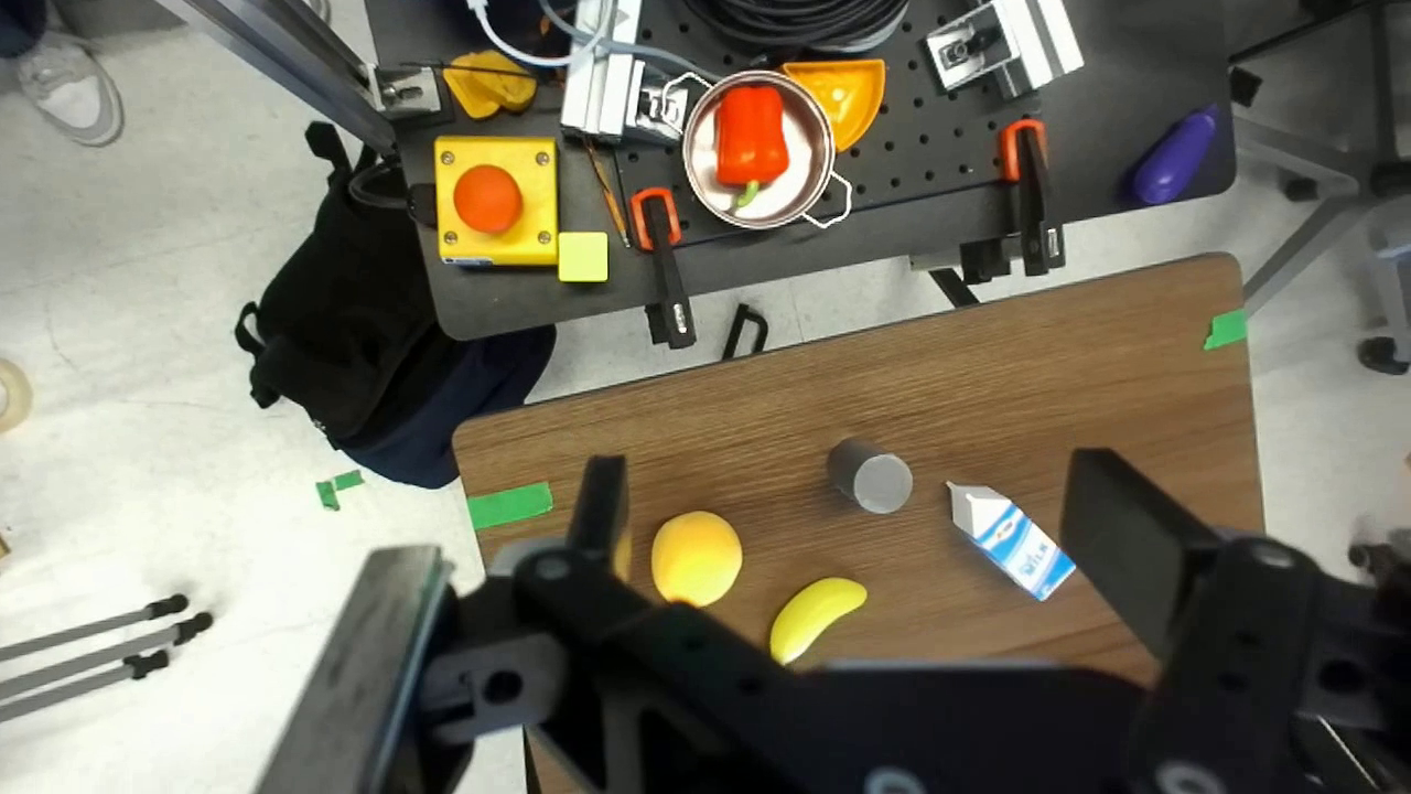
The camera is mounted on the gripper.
Need to know how long the red bell pepper at (x=752, y=152) is before moving on. Use centimeters.
=> Roughly 7.1 cm.
How broad is the grey cylinder at (x=869, y=472) in centimeters?
=> My estimate is 4.1 cm.
How far does the camera sit from the red bell pepper at (x=752, y=152) in centimeters?
=> Its depth is about 52.6 cm.
